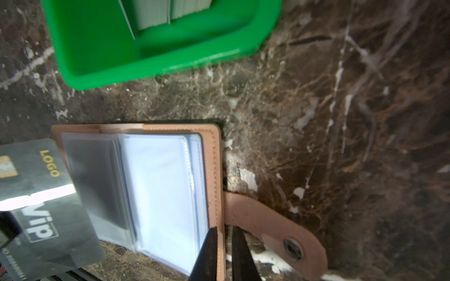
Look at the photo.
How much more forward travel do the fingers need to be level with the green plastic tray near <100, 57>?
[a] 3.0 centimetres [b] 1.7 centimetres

[a]

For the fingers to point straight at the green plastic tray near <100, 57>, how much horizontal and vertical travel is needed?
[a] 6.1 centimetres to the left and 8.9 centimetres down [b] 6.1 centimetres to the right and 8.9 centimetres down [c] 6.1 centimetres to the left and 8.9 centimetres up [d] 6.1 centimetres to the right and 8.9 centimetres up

[c]

